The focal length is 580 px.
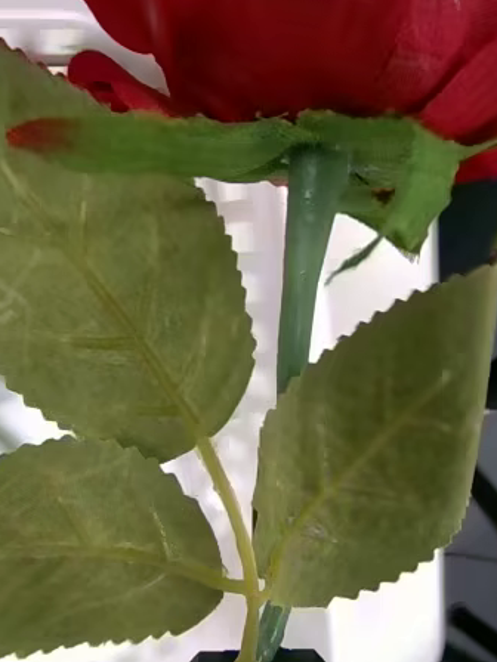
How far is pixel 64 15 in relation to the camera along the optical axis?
214mm

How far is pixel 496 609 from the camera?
1.694 m

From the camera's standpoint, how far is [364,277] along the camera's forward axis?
0.401 meters

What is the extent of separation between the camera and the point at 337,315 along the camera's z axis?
39.5 cm

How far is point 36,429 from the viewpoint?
308mm

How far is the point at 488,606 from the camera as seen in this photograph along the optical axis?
1.676 m
